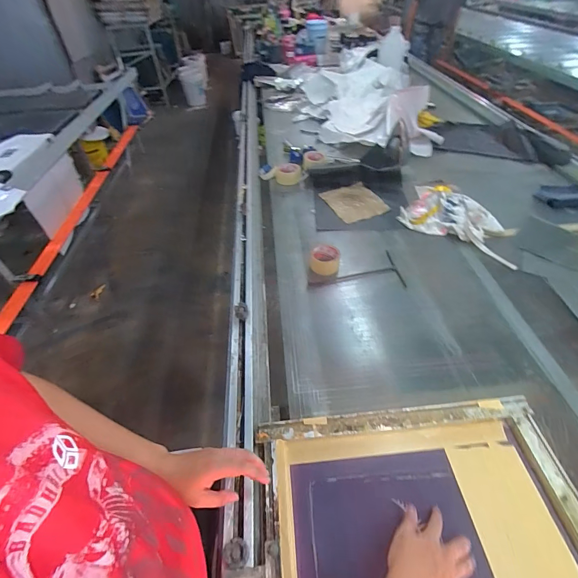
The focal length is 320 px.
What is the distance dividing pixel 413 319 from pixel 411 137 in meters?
1.075

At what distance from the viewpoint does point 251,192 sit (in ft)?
4.184

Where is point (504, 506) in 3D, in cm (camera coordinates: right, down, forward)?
(37.8, 38.3, 57.1)

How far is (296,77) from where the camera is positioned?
2.031m

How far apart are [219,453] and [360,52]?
2487 millimetres

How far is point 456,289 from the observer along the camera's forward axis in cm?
87.2

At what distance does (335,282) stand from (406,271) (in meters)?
0.213

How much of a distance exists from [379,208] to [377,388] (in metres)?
0.710

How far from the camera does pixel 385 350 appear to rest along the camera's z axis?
0.790 meters

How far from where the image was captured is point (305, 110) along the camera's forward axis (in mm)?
1778

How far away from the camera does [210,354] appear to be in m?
1.611

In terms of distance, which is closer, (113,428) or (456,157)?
(113,428)

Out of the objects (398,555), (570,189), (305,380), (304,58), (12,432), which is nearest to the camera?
(12,432)

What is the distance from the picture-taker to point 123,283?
1917 mm

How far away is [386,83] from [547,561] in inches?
76.91

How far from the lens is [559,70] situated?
77.26 inches

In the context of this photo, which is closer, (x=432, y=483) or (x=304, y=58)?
(x=432, y=483)

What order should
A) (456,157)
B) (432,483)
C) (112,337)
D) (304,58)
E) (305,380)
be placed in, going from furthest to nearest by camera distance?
1. (304,58)
2. (112,337)
3. (456,157)
4. (305,380)
5. (432,483)

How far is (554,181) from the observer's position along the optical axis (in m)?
1.216

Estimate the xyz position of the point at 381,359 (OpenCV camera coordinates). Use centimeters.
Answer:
(22.0, 16.8, 77.3)

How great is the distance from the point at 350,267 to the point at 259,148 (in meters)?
1.038

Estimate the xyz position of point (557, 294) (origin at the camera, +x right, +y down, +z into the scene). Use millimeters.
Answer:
(693, 15, 838)

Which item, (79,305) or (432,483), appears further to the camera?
(79,305)
